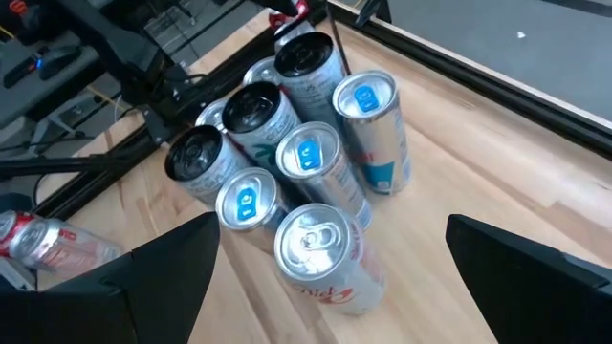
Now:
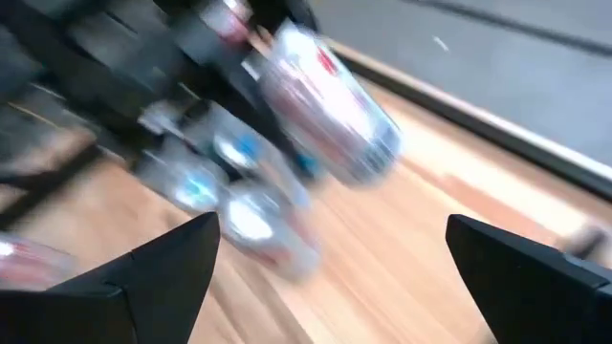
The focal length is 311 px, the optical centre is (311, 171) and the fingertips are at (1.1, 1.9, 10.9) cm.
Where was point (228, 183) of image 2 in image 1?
[288, 204]
